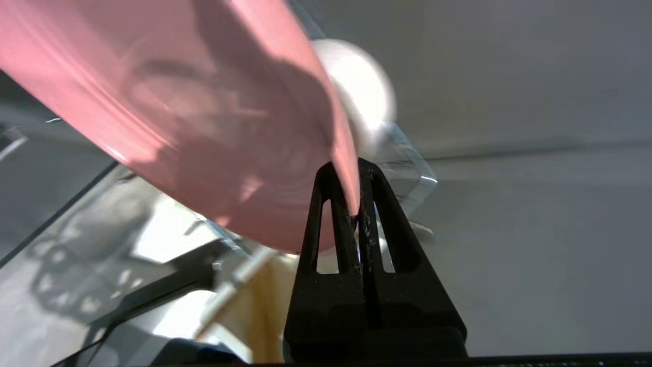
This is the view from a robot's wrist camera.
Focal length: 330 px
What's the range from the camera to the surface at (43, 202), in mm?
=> I'd say 608 millimeters.
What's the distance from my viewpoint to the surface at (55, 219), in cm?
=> 70.9 centimeters.
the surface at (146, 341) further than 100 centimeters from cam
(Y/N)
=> N
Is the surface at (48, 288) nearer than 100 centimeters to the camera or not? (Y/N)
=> Y
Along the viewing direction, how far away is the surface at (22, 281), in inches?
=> Its depth is about 28.6 inches.
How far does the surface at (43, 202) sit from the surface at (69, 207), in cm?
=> It's about 10.4 centimeters.
